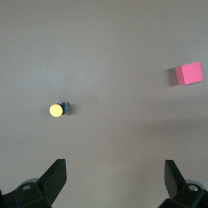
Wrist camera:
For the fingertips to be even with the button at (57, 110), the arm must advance 0.341 meters.
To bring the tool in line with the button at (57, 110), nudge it left.
